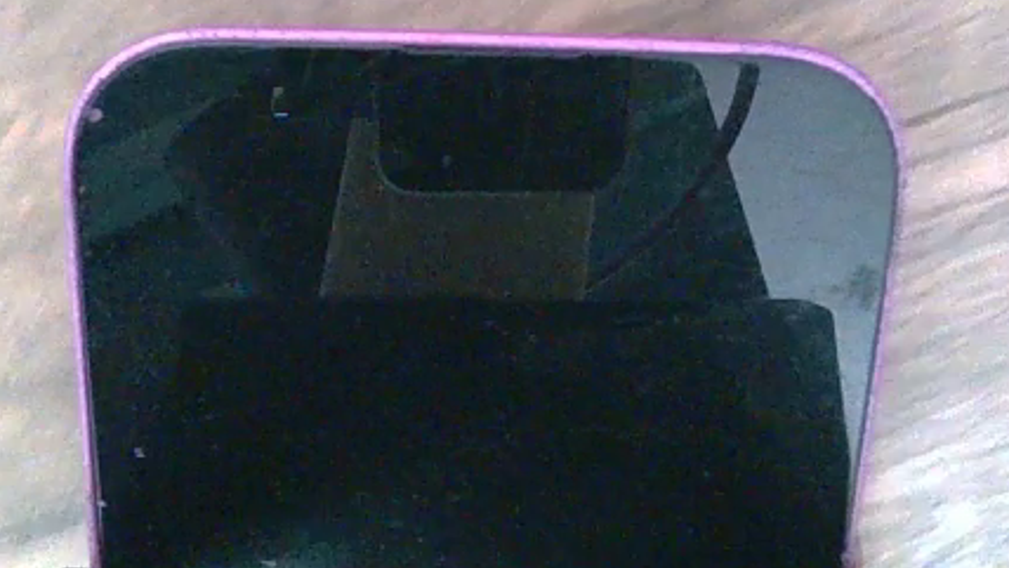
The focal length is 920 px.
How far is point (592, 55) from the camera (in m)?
0.075
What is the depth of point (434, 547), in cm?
8.4
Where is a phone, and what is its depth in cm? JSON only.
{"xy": [484, 333], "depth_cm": 8.0}
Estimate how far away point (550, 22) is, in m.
0.087
